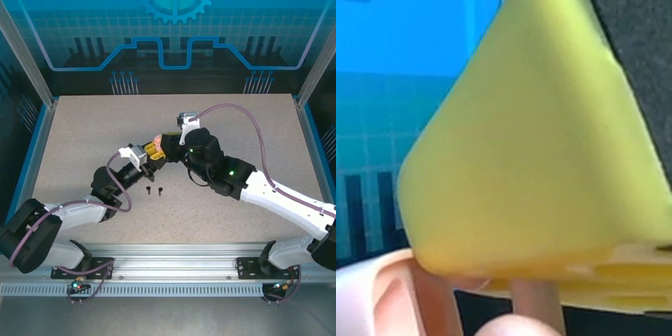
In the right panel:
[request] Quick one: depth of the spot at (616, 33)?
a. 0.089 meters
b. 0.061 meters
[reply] b
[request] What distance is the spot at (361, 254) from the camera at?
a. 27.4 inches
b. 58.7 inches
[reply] a
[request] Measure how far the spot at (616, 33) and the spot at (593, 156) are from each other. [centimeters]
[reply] 1.2 centimeters.
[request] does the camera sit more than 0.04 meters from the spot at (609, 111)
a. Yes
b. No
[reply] a
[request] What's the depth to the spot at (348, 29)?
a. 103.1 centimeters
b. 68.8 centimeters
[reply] b
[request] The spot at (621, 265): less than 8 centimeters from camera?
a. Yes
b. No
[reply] a
